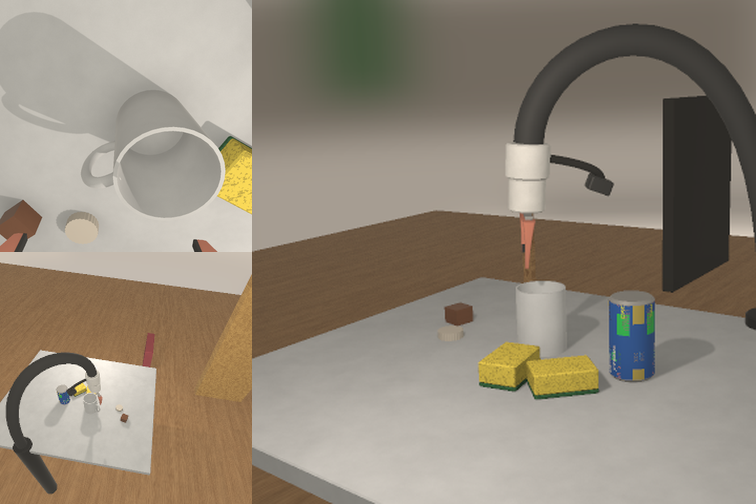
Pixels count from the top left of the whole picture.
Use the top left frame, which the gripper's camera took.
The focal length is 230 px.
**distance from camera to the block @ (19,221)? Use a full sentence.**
In camera coordinates, the block @ (19,221) has a depth of 28.6 cm.

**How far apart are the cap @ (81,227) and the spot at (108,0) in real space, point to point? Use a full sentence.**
Going straight from the cap @ (81,227) to the spot at (108,0) covers 27.8 cm.

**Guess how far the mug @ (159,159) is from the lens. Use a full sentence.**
In camera coordinates, the mug @ (159,159) has a depth of 27.0 cm.

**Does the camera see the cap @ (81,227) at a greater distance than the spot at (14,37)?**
yes

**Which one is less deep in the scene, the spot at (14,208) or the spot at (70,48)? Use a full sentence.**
Weighing the spot at (14,208) against the spot at (70,48) for camera distance, the nearer is the spot at (70,48).

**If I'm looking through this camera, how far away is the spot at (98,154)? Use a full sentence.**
The camera is separated from the spot at (98,154) by 24.4 cm.

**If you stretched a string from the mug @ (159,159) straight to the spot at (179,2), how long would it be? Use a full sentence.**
The real-world distance between the mug @ (159,159) and the spot at (179,2) is approximately 16.3 cm.

